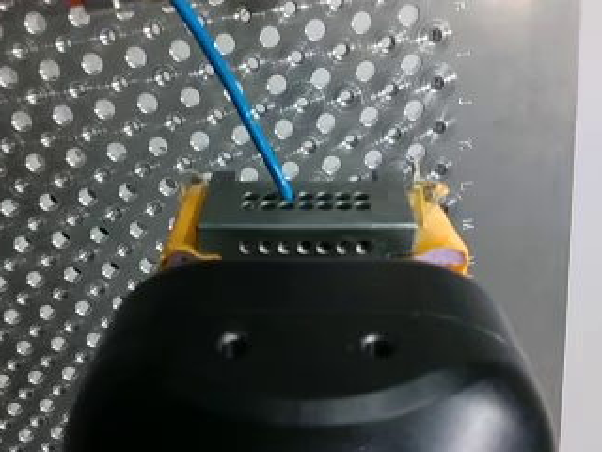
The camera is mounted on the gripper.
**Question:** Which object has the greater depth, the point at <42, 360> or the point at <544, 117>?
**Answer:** The farther one is the point at <42, 360>.

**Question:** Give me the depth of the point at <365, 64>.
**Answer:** It's about 25.3 cm away.

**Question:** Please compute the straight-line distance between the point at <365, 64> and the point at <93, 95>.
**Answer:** My estimate is 12.5 cm.

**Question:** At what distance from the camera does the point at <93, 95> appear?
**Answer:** Roughly 25.8 cm from the viewpoint.

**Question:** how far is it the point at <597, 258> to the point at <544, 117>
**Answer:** 10.7 cm

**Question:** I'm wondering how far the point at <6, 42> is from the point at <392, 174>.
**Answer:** Somewhere around 18.5 cm.

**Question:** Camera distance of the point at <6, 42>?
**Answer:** 24.9 cm or so.

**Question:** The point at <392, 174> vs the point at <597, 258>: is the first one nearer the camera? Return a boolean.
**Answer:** true

